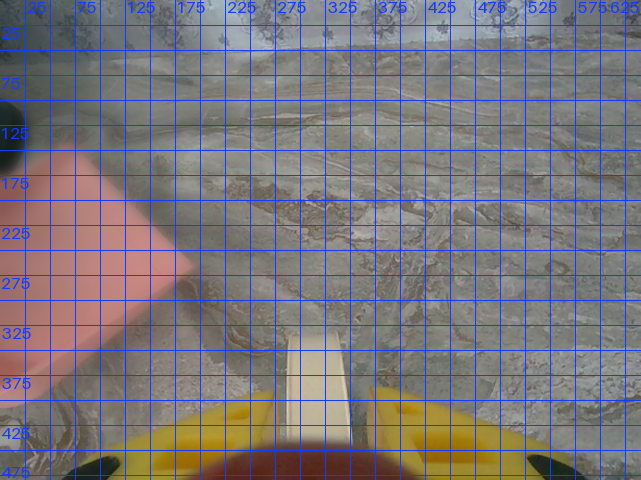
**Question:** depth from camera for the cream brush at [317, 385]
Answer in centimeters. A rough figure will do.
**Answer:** 16

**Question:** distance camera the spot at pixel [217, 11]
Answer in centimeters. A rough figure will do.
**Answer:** 45

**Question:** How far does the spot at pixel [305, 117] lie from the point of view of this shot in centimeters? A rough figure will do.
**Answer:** 40

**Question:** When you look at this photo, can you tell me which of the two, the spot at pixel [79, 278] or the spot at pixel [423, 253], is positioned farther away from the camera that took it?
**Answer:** spot at pixel [423, 253]

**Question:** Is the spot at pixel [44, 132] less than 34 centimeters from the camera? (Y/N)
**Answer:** N

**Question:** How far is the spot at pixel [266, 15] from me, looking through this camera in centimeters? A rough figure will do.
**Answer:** 44

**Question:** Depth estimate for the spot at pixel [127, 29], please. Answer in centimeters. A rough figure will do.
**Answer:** 48

